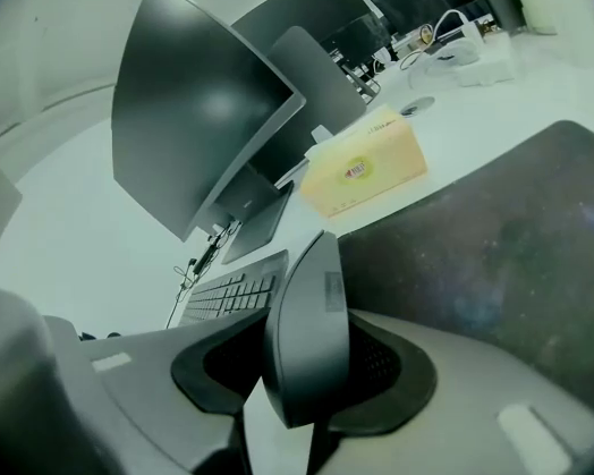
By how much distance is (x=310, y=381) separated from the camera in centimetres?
7.5

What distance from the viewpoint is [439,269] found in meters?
0.082

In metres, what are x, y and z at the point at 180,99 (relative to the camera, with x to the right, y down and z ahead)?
(-0.170, -0.196, 0.174)

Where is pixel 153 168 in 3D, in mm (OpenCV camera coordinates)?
(-312, -145, 290)

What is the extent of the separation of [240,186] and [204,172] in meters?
0.103

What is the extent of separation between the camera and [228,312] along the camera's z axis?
0.207 m

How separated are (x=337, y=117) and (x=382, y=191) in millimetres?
269

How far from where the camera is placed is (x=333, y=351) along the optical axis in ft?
0.269

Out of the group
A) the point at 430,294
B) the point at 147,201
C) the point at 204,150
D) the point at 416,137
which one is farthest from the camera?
the point at 147,201

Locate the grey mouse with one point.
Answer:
(306, 280)

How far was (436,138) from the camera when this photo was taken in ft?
0.439

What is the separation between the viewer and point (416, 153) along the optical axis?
11.6 centimetres

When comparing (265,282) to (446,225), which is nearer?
(446,225)

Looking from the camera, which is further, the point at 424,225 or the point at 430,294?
the point at 424,225

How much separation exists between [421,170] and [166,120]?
1.186 ft

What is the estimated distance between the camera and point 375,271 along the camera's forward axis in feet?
0.377

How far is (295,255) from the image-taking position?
20.7 cm

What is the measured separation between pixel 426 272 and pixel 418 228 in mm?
35

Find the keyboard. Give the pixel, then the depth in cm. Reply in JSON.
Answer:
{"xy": [236, 294], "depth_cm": 22.2}
